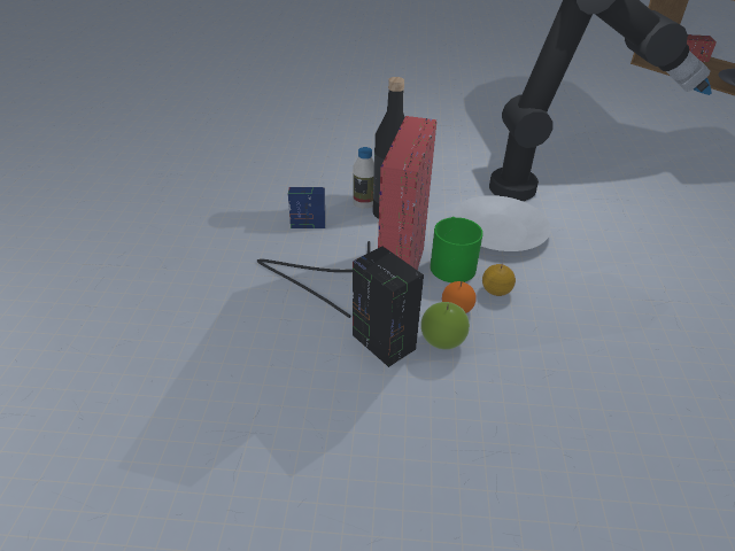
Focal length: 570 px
The plate at (505, 222) lies at roughly 49.3 inches from the camera.
The Euclidean distance from the plate at (505, 222) to the surface at (526, 196) measures 4.4 inches.
Looking through the camera, the surface at (343, 289) is about 42.4 inches away.
The depth of the box at (307, 207) is 46.9 inches.
Of the surface at (400, 90) and the surface at (526, 196), the more remote from the camera is the surface at (526, 196).
Checking the surface at (536, 92) against the surface at (268, 447), the one with less depth is the surface at (268, 447).
In this image, the depth of the surface at (530, 208) is roughly 49.9 inches.
The camera sees the surface at (376, 173) at a depth of 47.3 inches.
